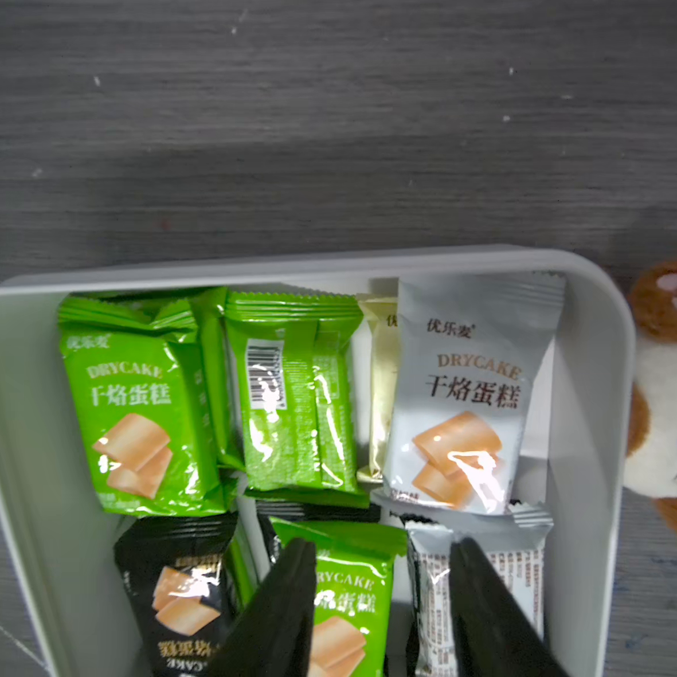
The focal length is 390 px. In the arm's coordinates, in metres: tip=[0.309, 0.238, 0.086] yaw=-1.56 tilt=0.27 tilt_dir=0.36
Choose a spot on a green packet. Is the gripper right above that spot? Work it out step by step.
Green packet: at (352, 609)
Going straight down, the gripper lands at: (407, 469)
Gap right in the image ~ -0.021 m
Gap up in the image ~ -0.056 m
Image right, in the arm's axes = (cos(yaw), sin(yaw)) = (cos(-1.56), sin(-1.56)) = (0.011, -1.000)
Image up, in the arm's axes = (-sin(yaw), cos(yaw)) = (1.000, 0.011)
Move = gap right * image right + gap up * image up = -0.021 * (0.011, -1.000) + (-0.056) * (1.000, 0.011) = (-0.056, 0.020) m
Target = tip + move = (0.309, 0.238) + (-0.056, 0.020) = (0.253, 0.258) m
Distance to move = sqrt((-0.056)**2 + 0.020**2) = 0.059 m
Lined up (within 0.02 m)? 0.059 >= 0.02, so no
